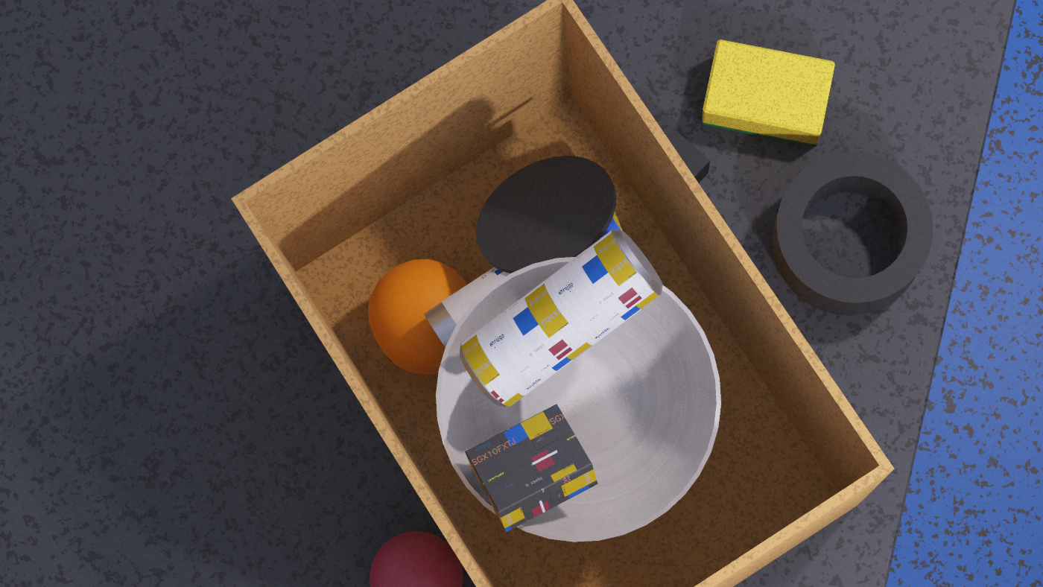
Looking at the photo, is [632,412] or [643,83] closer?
[632,412]

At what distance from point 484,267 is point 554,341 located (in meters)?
0.231

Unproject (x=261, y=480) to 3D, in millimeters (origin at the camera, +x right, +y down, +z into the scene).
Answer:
(-192, 138, 1571)

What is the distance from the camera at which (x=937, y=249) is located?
158.1 centimetres

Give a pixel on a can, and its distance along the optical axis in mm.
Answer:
[560,319], 1369 mm

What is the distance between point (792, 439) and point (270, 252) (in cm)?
42.4

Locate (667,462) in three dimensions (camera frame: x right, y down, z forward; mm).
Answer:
(99, 115, 1446)

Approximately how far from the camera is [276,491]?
1.569m

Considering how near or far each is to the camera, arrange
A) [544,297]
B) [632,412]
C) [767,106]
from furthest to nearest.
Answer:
[767,106] → [632,412] → [544,297]

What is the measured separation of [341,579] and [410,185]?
295 millimetres

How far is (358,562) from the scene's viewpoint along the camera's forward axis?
5.103 feet

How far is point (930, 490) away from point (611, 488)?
3.299ft

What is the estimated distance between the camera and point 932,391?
7.873 feet

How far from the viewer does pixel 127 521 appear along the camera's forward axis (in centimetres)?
157.0

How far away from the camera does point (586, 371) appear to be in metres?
1.473

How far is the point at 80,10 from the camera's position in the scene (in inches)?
65.09

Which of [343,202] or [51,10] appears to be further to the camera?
[51,10]

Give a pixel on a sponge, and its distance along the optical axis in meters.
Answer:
[767,93], 1.574 meters

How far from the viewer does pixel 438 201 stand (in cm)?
160.5
